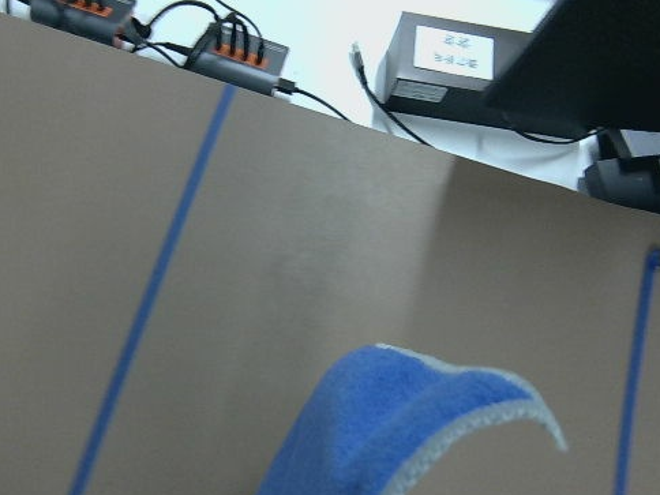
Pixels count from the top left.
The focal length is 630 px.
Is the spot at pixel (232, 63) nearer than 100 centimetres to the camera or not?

yes

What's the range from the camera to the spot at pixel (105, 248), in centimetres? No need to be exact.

51 centimetres

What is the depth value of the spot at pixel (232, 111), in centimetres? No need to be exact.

55 centimetres

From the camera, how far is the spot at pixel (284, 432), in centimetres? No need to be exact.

49 centimetres

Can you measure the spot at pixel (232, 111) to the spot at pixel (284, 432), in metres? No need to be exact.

0.28 metres

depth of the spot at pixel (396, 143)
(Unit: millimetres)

568 millimetres

